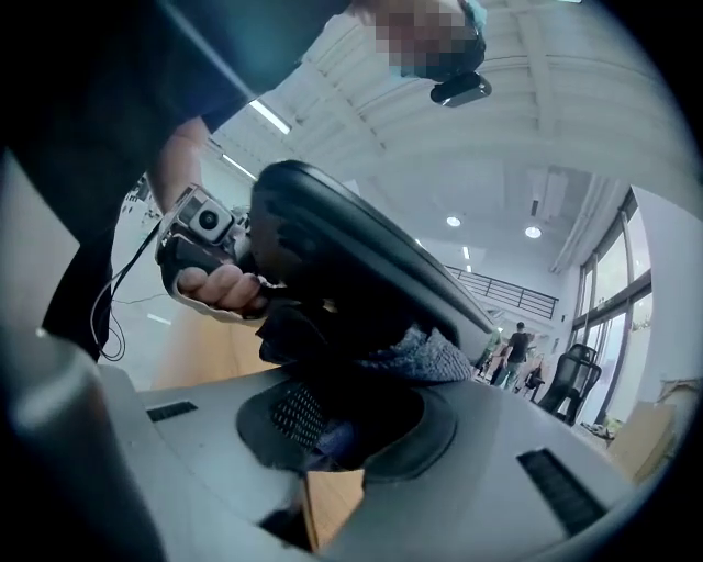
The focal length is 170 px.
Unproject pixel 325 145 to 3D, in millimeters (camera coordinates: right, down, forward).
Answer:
(-429, -2281, 2393)

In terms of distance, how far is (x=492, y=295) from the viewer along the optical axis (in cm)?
473.5

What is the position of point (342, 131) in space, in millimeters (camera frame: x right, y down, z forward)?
(-124, -2147, 1956)

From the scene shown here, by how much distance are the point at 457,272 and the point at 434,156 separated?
19.436 feet

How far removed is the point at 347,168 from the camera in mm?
2635

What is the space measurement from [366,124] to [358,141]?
1.109ft

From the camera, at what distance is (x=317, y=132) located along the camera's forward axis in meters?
2.155

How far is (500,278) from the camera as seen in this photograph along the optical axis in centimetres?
510.3

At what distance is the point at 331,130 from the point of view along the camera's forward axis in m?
2.015

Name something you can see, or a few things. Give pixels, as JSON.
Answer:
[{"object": "cloth", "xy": [424, 358]}]

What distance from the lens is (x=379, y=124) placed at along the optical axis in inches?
63.11

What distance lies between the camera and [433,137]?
1350mm

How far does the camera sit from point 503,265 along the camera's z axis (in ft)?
16.058
